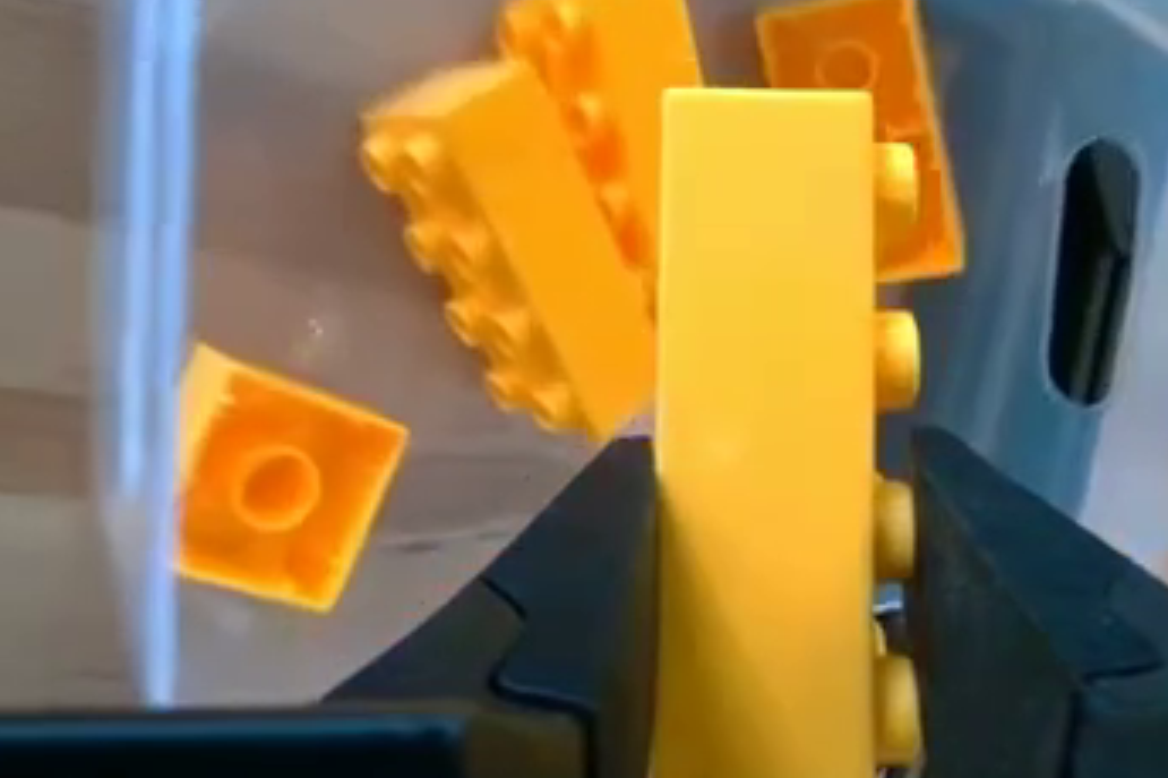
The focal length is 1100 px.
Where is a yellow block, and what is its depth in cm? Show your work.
Pixel: (772, 338)
Opposite edges: (656, 455), (870, 459)
Span in the image = sqrt((870 - 656)^2 + (459 - 455)^2) = 214 px
Real span ≈ 1.9 cm
Distance = focal length * real span / span in the image = 1100 * 1.9 / 214 = 9.8 cm
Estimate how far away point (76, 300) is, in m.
0.175
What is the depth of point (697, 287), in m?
0.098
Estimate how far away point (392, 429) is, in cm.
18.0
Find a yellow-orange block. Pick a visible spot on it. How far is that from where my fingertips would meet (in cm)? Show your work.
Where the fingertips would meet: at (767, 482), depth ≈ 10.9 cm
Yellow-orange block: at (290, 456), depth ≈ 17.1 cm
Forward = object depth - fingertip depth = 17.1 - 10.9 = 6.2 cm
Right of the fingertips ≈ -6.8 cm
Down from the fingertips ≈ 0.7 cm
Straight-line distance = sqrt(forward^2 + right^2 + down^2) = sqrt(6.2^2 + (-6.8)^2 + 0.7^2) = 9.2 cm
